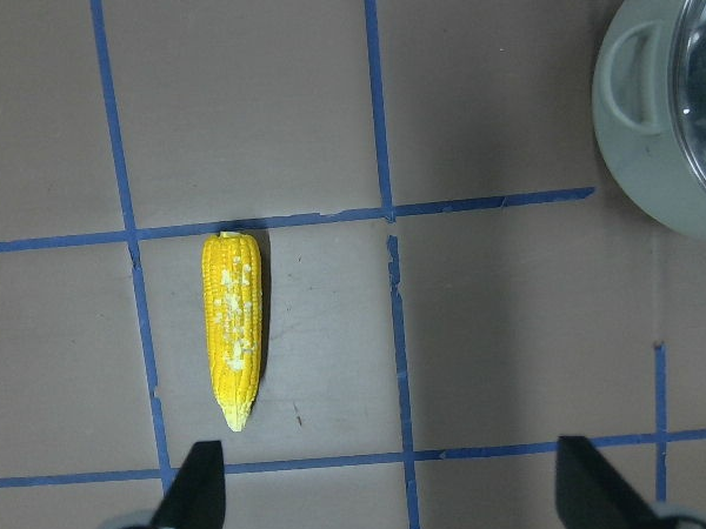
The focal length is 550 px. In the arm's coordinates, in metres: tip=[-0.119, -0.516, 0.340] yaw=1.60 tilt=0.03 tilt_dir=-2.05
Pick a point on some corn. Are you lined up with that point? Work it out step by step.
Corn: at (231, 265)
Where the gripper would land: (370, 281)
Error right in the picture ≈ -0.116 m
Error up in the picture ≈ 0.023 m
Picture right, in the arm's axes = (cos(yaw), sin(yaw)) = (cos(1.60), sin(1.60)) = (-0.029, 1.000)
Picture up, in the arm's axes = (-sin(yaw), cos(yaw)) = (-1.000, -0.029)
Move = error right * picture right + error up * picture up = -0.116 * (-0.029, 1.000) + 0.023 * (-1.000, -0.029) = (-0.020, -0.117) m
Target = tip + move = (-0.119, -0.516) + (-0.020, -0.117) = (-0.139, -0.633) m
Length of the move = sqrt((-0.020)^2 + (-0.117)^2) = 0.119 m
Lined up (within 0.02 m)? 0.119 >= 0.02, so no
